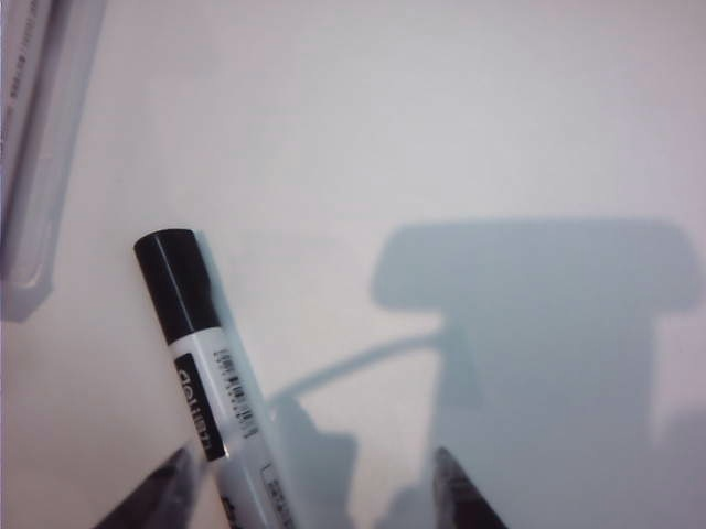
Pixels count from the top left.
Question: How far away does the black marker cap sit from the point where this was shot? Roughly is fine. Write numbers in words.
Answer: fourteen centimetres

